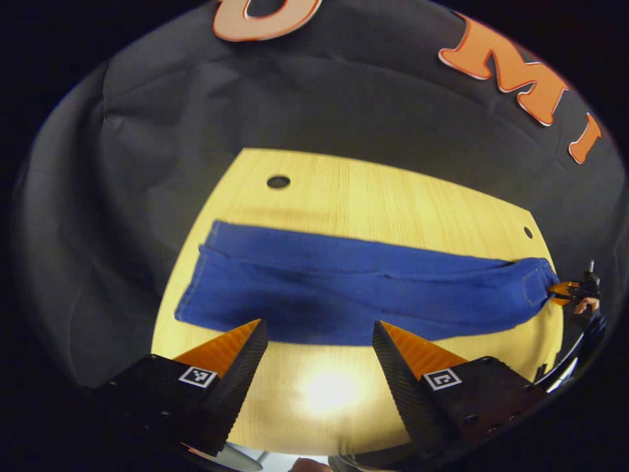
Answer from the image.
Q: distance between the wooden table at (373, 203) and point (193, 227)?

41.3 centimetres

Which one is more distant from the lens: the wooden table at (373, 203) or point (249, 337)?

the wooden table at (373, 203)

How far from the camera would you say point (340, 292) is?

33.4 centimetres

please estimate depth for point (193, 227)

38.9 centimetres

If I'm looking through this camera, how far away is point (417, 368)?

7.5 centimetres

